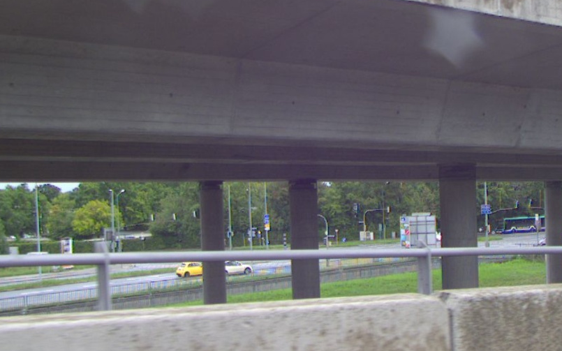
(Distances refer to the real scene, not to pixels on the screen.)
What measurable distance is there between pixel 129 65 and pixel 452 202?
1529 cm

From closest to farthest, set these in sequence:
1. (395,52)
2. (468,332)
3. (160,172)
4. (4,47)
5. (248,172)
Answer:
(468,332), (4,47), (395,52), (160,172), (248,172)

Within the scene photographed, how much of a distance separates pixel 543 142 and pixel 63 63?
9343 millimetres

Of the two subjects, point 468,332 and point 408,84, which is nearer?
point 468,332

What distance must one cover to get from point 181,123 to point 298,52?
1.93 metres

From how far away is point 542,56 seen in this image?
10871 mm

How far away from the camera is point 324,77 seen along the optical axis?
1069cm

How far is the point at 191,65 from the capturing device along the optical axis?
9.59 metres

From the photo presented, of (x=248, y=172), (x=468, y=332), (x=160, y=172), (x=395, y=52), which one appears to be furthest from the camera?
(x=248, y=172)

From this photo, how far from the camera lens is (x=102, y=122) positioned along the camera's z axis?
364 inches

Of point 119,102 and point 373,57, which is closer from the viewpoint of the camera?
point 119,102

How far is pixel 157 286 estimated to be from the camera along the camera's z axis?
59.3m

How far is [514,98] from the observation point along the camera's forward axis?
1283cm

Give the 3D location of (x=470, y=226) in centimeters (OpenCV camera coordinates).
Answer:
(625, 161, 2242)

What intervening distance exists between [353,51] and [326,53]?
40cm

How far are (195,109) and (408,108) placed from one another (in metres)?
3.83

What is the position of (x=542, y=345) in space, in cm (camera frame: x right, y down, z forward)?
(137, 85, 352)

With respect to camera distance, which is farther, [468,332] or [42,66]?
[42,66]

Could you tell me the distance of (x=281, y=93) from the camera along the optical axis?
1042 cm

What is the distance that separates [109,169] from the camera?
24652 mm

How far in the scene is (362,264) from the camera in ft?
230

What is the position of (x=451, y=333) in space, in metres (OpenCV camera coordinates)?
(0.80, 0.71, 3.18)

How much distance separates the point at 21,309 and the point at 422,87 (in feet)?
159
